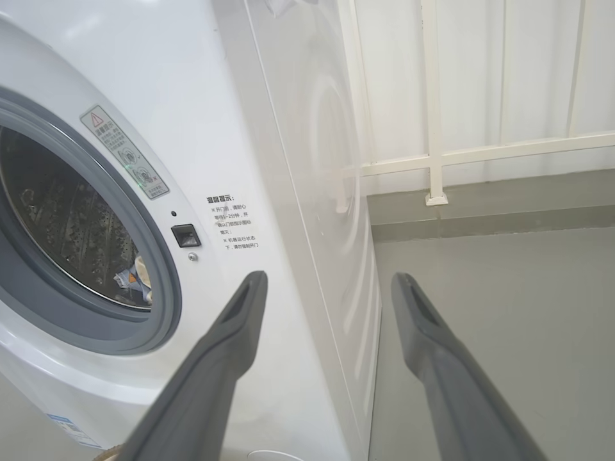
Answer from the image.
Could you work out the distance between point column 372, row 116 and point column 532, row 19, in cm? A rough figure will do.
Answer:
34 centimetres
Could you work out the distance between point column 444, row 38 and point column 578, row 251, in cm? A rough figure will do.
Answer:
50 centimetres
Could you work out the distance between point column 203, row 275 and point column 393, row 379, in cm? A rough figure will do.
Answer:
38 centimetres
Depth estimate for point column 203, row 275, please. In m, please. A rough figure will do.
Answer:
0.24 metres
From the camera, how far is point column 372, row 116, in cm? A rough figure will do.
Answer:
71 centimetres
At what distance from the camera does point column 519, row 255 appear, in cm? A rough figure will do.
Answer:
63 centimetres
